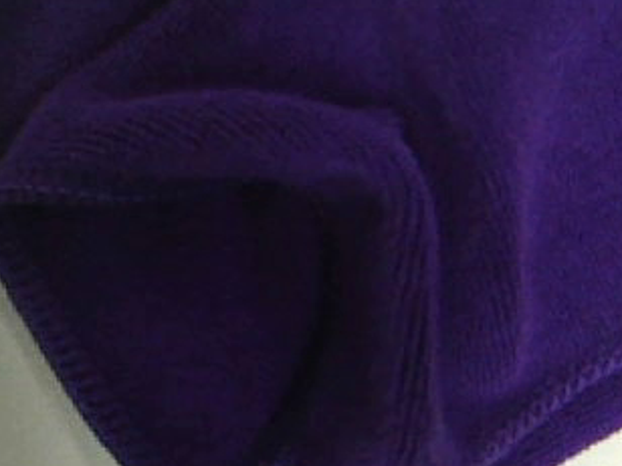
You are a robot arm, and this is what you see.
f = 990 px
Give me the direct distance from the spot at <372, 79> to the spot at <202, 446>. Use cm.
Answer:
I get 7.3 cm.
If you stretched a string from the spot at <334, 392> straight to the spot at <75, 243>, how long would it be in cm?
Answer:
I get 5.4 cm.
From this vantage point, how far off is the spot at <372, 79> in cm?
Answer:
The spot at <372, 79> sits about 18.0 cm away.
Is the spot at <136, 216> at less than 42 cm from the camera?
Answer:
Yes
